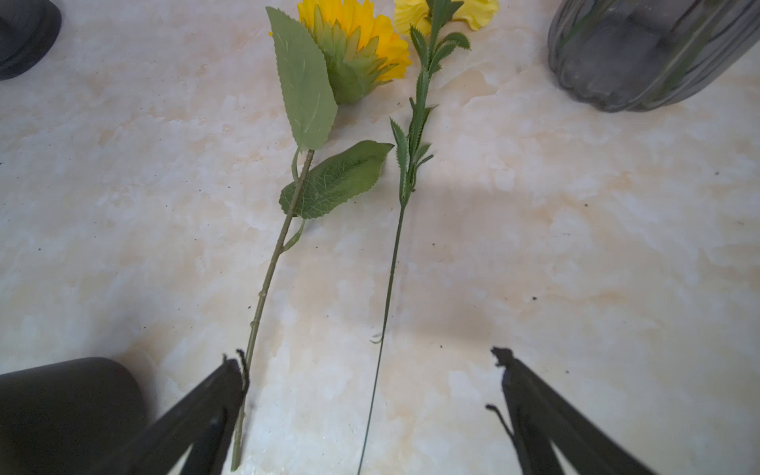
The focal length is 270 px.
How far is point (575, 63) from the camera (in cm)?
17.9
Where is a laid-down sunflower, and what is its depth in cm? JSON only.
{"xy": [365, 52], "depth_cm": 17.7}
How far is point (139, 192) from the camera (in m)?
0.237
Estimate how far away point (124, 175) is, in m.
0.245
